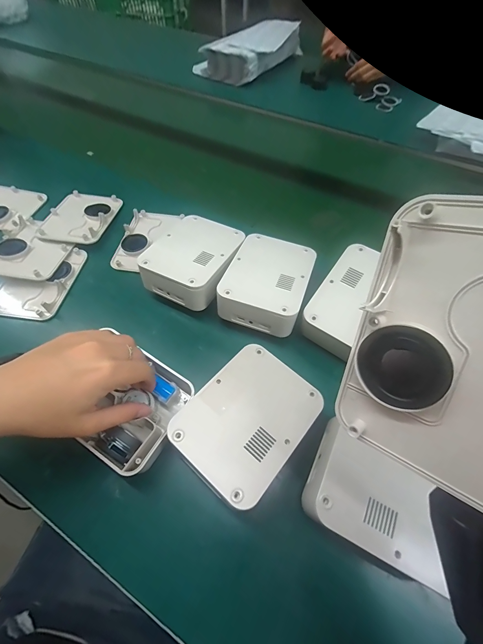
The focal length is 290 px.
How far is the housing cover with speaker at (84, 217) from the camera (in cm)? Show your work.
Edges: (36, 235), (122, 201)
Physical size ≈ 15.0 cm
Size in pixels = √((122 − 36)² + (235 − 201)²) = 92 px
Depth = focal length × physical size ÷ size in pixels = 290 × 15.0 ÷ 92 = 47.3 cm
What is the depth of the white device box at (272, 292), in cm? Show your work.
Edges: (278, 239), (249, 328)
Physical size ≈ 11.8 cm
Size in pixels = √((278 − 249)² + (328 − 239)²) = 94 px
Depth = focal length × physical size ÷ size in pixels = 290 × 11.8 ÷ 94 = 36.4 cm
